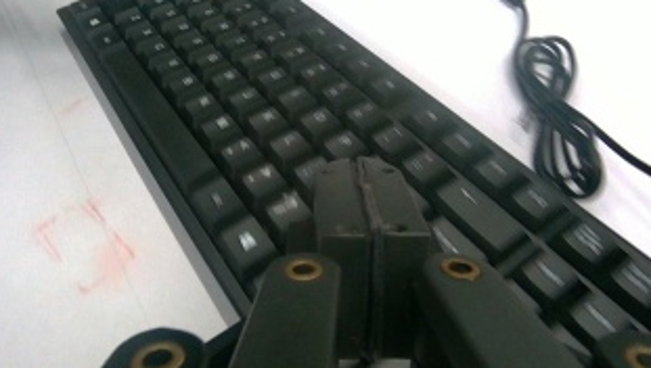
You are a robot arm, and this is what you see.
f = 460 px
**Question:** what depth is the spot at <507, 346> at
No need to be exact. Tell me briefly.
**Answer:** About 6 cm.

**Question:** How far away from the viewer does the spot at <564, 187> sit? No need to be exact. Tell me briefly.
**Answer:** 19 cm from the camera.

**Question:** depth check: the spot at <386, 256> vs the spot at <294, 132>, which is farther
Tell me briefly.
**Answer:** The spot at <294, 132>, by depth.

**Question:** So how far away from us is the spot at <580, 107> in this picture? No need to be exact. Tell me briefly.
**Answer:** About 24 cm.

**Question:** Does the gap between the lens and the spot at <605, 151> exceed 9 cm? (yes/no)
**Answer:** Yes

**Question:** depth from camera for the spot at <474, 134>
No need to be exact. Answer in a sentence.
**Answer:** The camera is 20 cm from the spot at <474, 134>.

